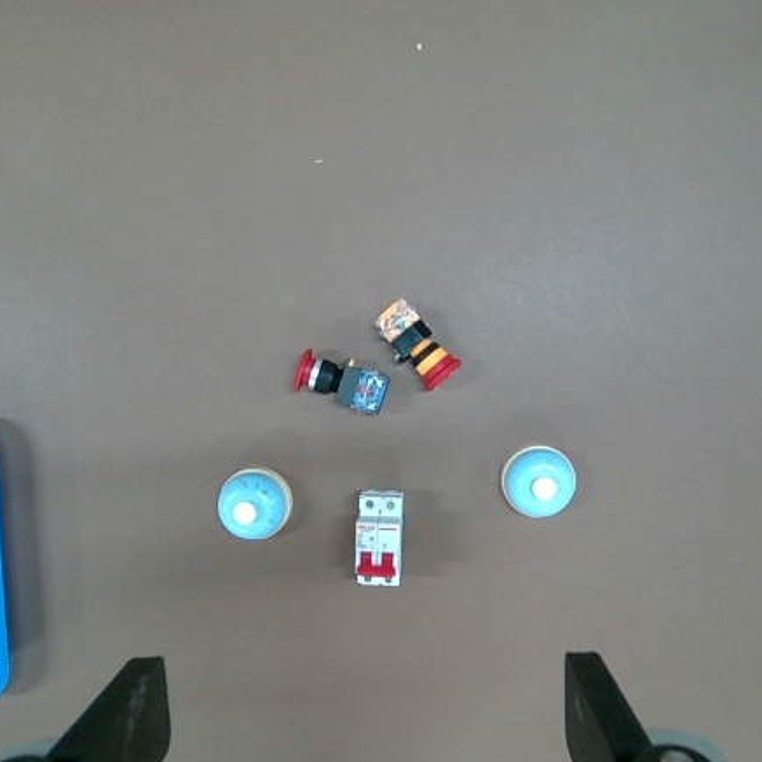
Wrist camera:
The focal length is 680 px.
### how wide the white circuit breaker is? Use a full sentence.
A gripper closing on the white circuit breaker needs an opening of about 0.038 meters.

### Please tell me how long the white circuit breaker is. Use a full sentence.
The longest visible dimension of the white circuit breaker is 0.077 meters.

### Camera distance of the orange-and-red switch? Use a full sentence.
Measured from the camera, the orange-and-red switch is 0.572 meters away.

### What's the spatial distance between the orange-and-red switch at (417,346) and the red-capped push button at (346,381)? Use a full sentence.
Between the orange-and-red switch and the red-capped push button, the distance is 0.067 meters.

